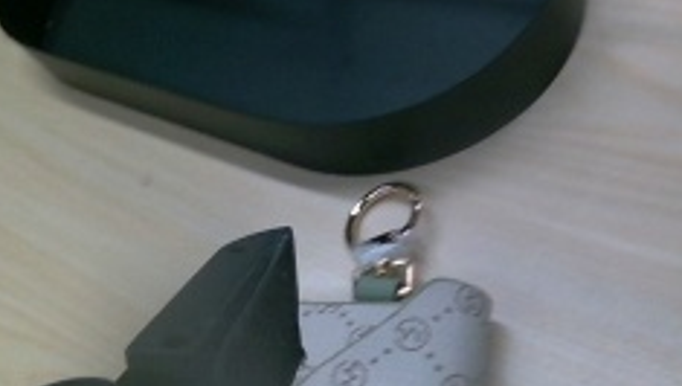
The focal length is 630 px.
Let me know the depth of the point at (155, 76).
0.304 meters
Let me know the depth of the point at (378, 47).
0.255 meters
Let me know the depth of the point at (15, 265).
0.272 meters
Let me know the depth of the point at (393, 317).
0.160 meters
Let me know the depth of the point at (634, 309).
0.162 meters
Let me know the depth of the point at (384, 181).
0.221 meters
